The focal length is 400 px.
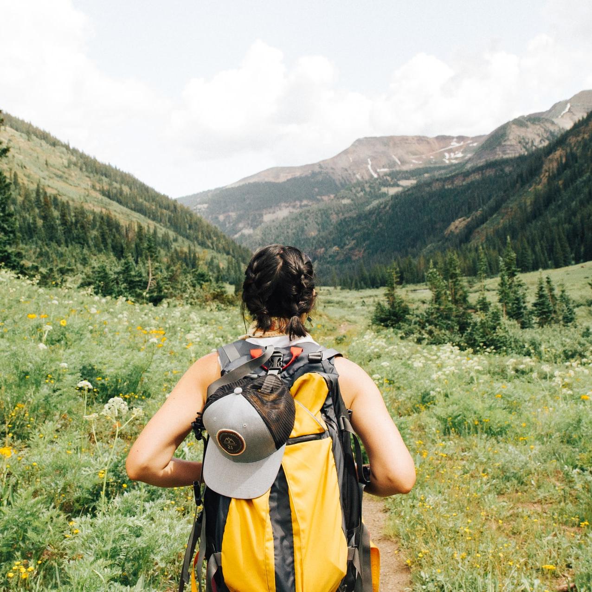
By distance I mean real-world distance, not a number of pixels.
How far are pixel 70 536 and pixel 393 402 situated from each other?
18.9 feet

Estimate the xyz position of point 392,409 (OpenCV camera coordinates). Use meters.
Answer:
(1.73, 2.04, 7.23)

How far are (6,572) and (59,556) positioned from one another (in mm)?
359

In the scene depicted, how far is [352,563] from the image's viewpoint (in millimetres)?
1721

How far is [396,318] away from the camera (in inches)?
1082

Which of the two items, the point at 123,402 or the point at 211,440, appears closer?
the point at 211,440

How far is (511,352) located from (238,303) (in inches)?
623

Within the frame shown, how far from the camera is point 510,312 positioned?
105 ft

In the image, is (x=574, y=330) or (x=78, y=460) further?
(x=574, y=330)

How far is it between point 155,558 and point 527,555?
3171 millimetres

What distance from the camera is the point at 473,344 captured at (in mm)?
19766

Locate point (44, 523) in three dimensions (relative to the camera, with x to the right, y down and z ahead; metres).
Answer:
(-1.86, 1.68, 2.98)

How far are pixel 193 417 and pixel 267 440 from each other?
0.57m

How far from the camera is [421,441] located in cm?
582

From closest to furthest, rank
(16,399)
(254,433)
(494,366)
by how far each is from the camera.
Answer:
(254,433) < (16,399) < (494,366)

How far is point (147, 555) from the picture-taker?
9.80 ft

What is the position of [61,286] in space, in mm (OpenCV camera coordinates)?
(-8459, -344, 14539)

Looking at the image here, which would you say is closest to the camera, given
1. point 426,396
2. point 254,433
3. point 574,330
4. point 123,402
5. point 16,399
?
point 254,433

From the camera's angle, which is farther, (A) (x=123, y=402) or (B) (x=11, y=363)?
(B) (x=11, y=363)

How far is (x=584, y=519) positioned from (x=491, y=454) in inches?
54.2

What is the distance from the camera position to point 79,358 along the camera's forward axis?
5.58 m

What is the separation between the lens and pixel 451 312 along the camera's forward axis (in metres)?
23.8

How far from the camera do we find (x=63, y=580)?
2729mm
